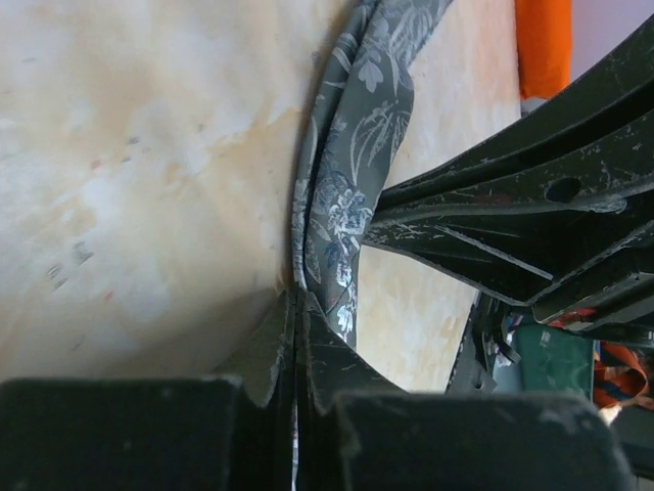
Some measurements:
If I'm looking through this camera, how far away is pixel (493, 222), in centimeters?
16.5 cm
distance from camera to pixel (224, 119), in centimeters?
12.4 cm
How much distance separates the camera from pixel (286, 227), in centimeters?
15.4 cm
